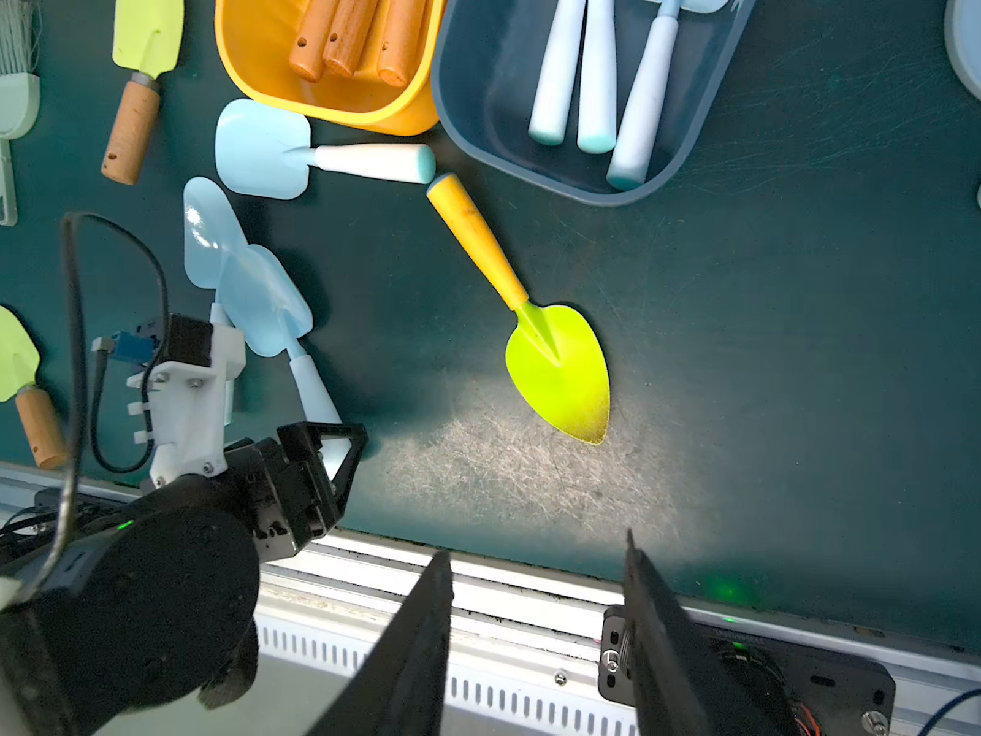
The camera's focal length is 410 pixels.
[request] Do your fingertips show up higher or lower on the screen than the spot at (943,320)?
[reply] In the photo, the fingertips appear lower than the spot at (943,320).
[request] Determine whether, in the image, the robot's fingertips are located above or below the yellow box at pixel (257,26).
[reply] The robot's fingertips appear below the yellow box at pixel (257,26) in the image.
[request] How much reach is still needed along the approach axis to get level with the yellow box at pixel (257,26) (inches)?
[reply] Close to 11.7 inches.
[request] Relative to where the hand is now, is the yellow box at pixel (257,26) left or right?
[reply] The answer is left.
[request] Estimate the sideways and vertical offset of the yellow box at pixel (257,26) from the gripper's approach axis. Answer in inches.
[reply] Go 8.0 inches to the left and 5.8 inches up.
